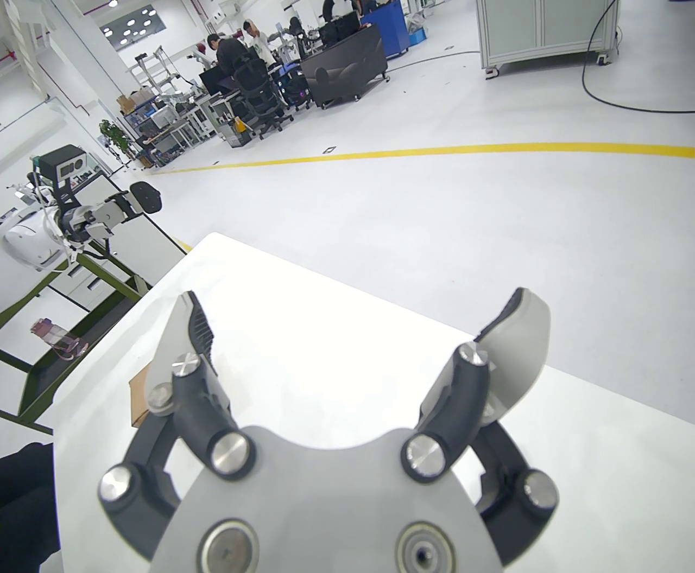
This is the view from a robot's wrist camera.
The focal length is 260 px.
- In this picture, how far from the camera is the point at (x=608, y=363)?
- 0.67 m
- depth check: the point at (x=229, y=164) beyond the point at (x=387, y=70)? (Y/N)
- N
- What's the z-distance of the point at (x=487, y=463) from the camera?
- 0.08 m
